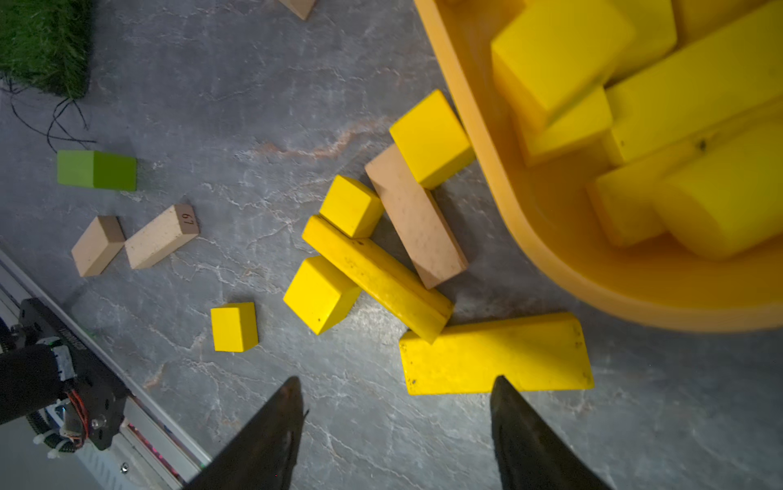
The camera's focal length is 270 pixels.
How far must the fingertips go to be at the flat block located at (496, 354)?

Roughly 2.6 inches.

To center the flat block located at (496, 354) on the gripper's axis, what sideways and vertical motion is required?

Right by 2.0 inches and down by 0.9 inches.

